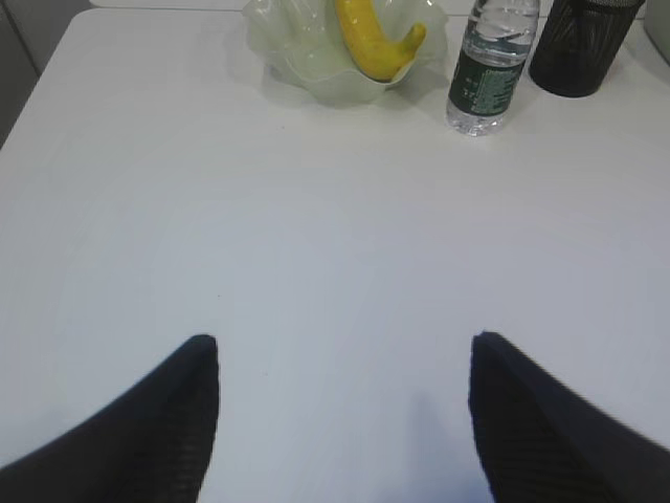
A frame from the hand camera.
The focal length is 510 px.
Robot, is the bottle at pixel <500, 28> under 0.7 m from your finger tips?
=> yep
